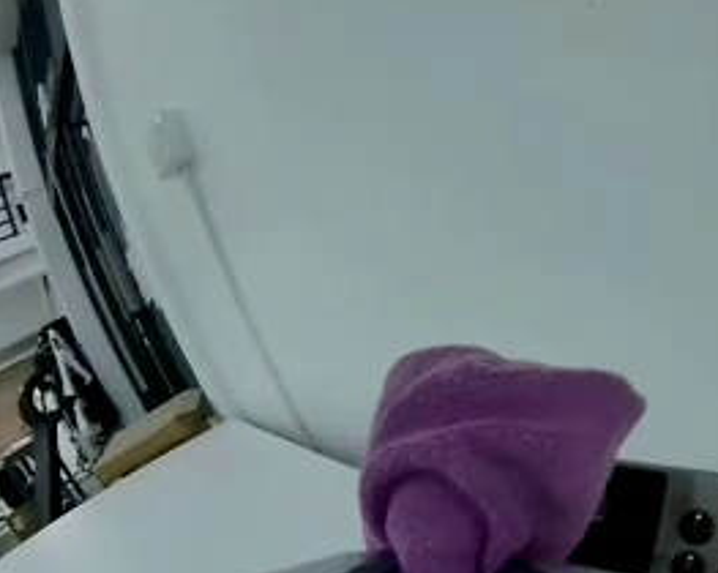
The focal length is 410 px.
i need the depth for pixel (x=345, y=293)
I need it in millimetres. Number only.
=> 474
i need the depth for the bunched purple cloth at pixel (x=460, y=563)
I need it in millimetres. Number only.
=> 79
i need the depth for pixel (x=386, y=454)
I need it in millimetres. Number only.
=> 97
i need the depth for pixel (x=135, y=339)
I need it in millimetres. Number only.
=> 3096
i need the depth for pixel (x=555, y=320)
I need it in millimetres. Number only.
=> 292
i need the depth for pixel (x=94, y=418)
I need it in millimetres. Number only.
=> 3646
